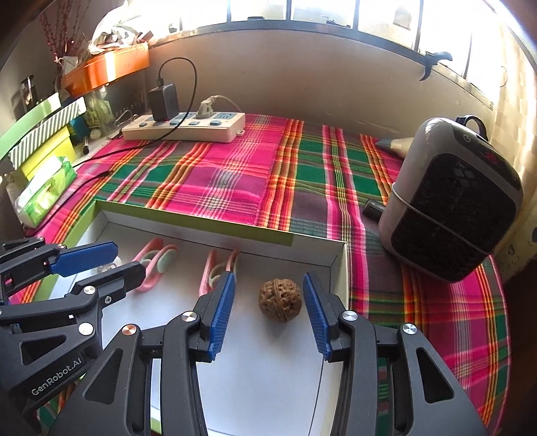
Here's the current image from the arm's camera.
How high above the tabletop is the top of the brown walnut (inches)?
Around 1.0 inches
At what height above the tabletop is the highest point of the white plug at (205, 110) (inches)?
Around 2.0 inches
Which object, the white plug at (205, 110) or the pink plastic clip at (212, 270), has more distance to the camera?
The white plug
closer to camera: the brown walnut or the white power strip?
The brown walnut
